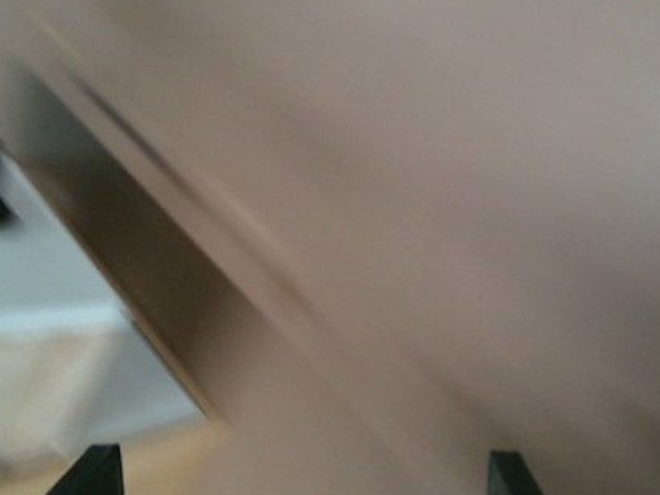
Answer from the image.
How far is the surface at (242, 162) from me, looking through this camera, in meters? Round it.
About 0.40 m.
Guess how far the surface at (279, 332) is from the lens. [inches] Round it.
About 15 in.
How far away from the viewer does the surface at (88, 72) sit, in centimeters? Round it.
About 50 cm.
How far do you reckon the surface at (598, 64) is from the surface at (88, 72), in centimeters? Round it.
About 39 cm.
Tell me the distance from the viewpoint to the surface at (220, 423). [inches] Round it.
About 16 in.
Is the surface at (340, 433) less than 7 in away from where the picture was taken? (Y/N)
N.
